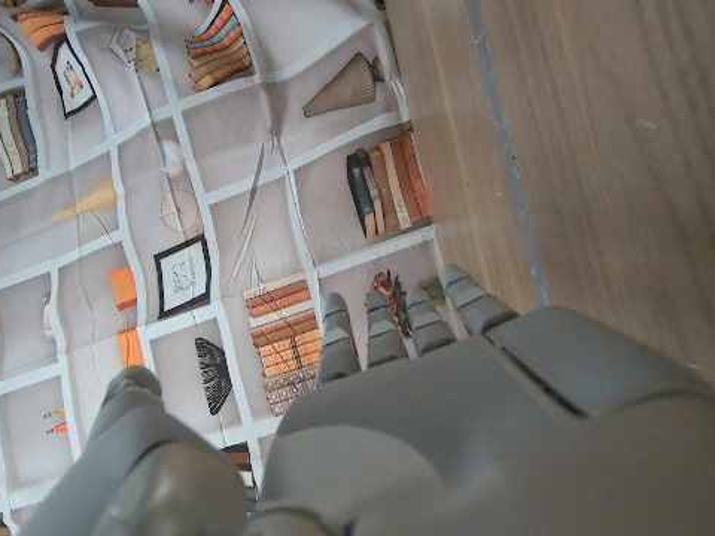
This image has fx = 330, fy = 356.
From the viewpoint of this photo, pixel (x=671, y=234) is 13.1cm away.
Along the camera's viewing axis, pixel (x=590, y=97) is 15.6cm out.
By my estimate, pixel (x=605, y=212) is 16.0cm from the camera.
